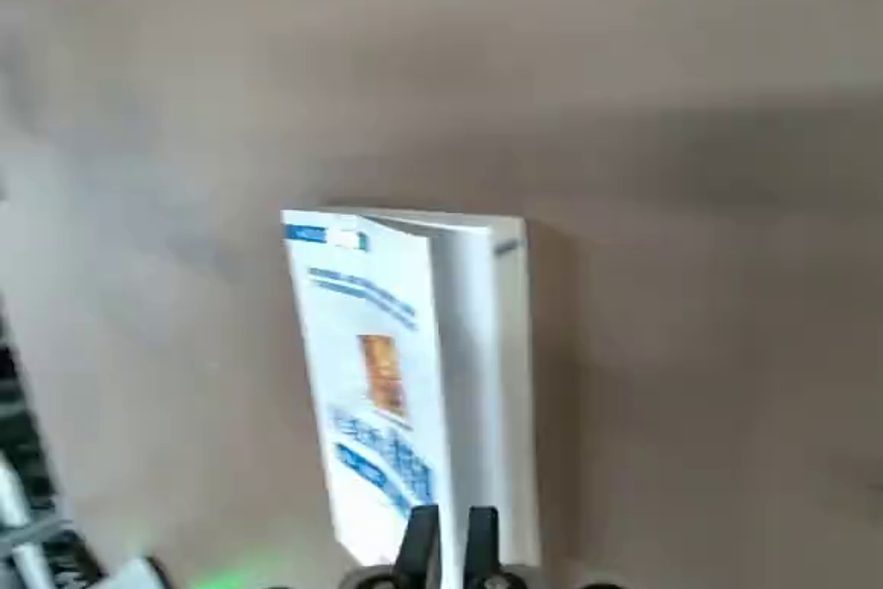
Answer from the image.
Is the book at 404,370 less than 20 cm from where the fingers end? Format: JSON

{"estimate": true}

